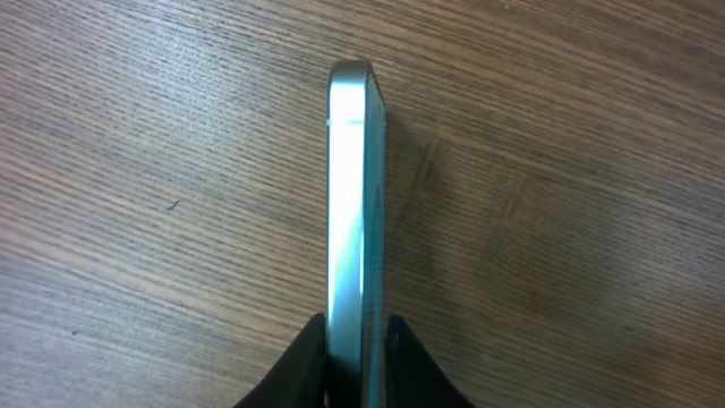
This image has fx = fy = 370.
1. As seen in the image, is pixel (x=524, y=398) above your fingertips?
no
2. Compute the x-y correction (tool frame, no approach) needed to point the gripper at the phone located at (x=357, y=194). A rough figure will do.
0 cm to the left / 4 cm up
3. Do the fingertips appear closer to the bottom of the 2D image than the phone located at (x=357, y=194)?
yes
